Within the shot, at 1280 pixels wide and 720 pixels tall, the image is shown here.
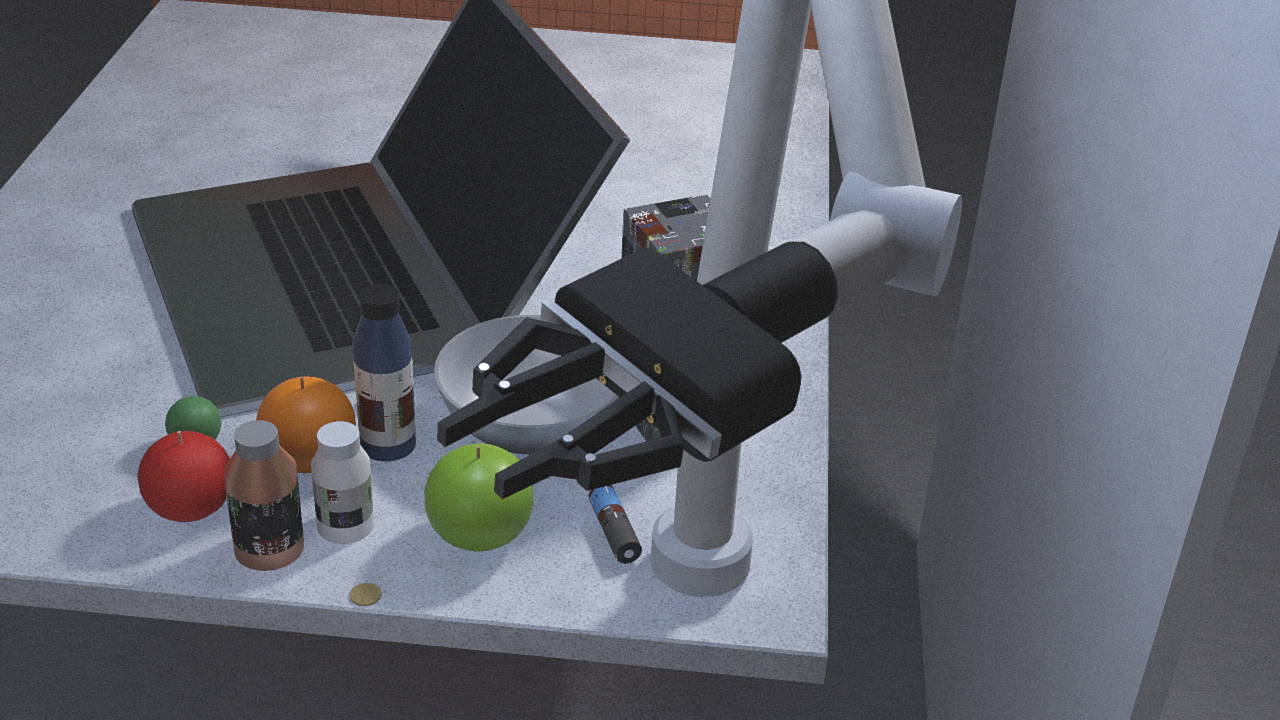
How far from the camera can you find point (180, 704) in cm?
212.3

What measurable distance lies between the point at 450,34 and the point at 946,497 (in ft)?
3.071

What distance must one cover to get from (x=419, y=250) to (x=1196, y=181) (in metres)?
0.728

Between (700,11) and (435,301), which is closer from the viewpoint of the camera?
(435,301)

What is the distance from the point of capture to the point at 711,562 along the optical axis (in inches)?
46.20

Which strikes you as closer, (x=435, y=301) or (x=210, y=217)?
(x=435, y=301)

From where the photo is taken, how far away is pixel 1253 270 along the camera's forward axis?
3.140ft

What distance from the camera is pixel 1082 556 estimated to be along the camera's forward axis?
1.334 m

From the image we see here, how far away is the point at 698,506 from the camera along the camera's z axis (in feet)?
3.808

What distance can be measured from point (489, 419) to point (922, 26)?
3.414 metres

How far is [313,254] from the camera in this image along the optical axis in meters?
1.527

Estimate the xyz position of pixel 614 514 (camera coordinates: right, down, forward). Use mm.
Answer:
(-19, 115, 1232)

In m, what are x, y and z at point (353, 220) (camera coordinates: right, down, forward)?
(-0.274, -0.133, 1.580)

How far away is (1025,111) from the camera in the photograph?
5.916 ft

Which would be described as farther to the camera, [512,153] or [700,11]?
[700,11]

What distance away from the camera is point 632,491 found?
50.68 inches

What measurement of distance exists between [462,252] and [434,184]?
10.7 cm
